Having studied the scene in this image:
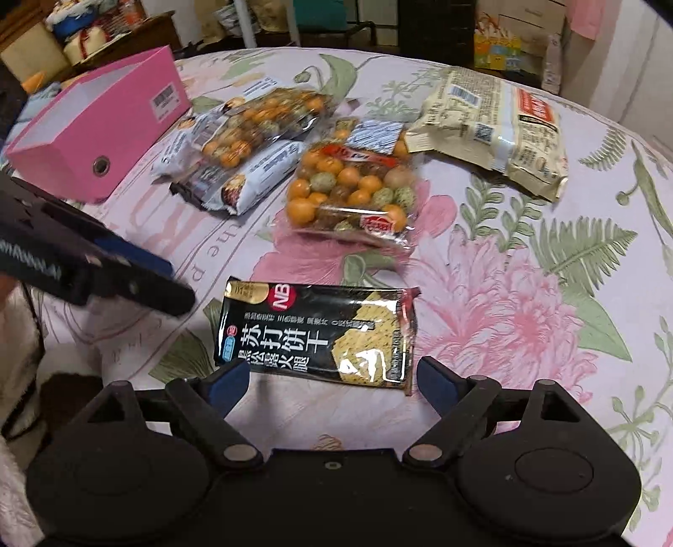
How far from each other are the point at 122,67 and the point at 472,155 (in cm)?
50.8

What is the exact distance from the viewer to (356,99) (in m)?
0.302

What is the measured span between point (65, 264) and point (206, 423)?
0.079 m

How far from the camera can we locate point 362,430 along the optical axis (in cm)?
15.7

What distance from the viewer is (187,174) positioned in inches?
10.03

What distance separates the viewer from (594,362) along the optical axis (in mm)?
147

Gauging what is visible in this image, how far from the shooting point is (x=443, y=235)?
0.201 metres

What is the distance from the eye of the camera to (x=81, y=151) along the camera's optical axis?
0.759ft

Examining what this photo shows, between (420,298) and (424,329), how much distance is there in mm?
19

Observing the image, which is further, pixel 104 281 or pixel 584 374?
pixel 584 374

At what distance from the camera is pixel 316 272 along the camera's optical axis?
20.0 centimetres

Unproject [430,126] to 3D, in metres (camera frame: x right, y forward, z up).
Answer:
(0.076, 0.213, 0.130)

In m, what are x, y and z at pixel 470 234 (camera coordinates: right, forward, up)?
(0.097, 0.205, 0.041)

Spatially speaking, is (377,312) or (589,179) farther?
(589,179)

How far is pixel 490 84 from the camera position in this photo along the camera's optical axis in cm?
23.3

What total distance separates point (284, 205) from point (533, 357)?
207 mm

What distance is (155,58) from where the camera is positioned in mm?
263

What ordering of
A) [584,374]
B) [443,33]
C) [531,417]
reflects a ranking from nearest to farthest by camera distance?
1. [531,417]
2. [584,374]
3. [443,33]

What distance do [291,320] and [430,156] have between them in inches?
7.13

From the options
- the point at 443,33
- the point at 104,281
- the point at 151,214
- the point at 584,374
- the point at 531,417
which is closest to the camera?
the point at 531,417

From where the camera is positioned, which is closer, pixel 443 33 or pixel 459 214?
pixel 459 214

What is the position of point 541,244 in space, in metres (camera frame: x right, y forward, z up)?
(0.154, 0.192, 0.035)

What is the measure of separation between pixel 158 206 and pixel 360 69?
0.311 meters
